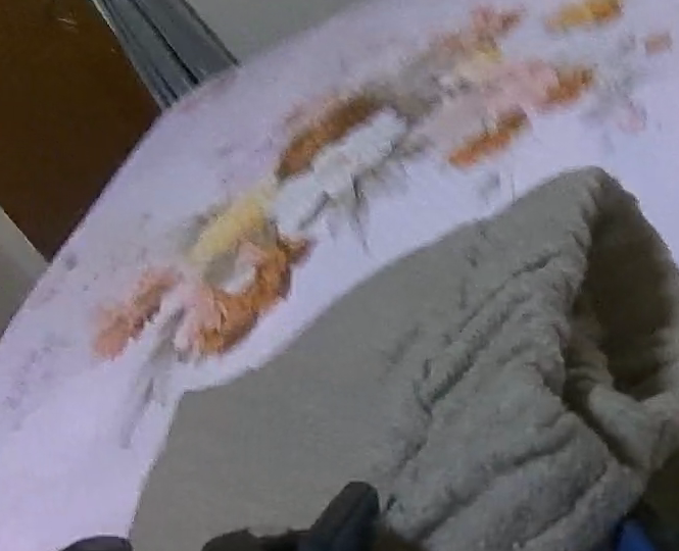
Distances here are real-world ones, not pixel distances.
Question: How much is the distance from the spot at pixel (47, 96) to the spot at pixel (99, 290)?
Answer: 1.86 m.

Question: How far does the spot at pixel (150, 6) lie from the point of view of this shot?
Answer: 1.96 m.

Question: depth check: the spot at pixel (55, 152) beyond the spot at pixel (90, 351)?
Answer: Yes.

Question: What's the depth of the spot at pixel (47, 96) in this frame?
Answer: 2.40 m.

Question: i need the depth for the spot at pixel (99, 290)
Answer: 0.81 m.

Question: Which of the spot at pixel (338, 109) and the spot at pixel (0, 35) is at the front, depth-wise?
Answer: The spot at pixel (338, 109).

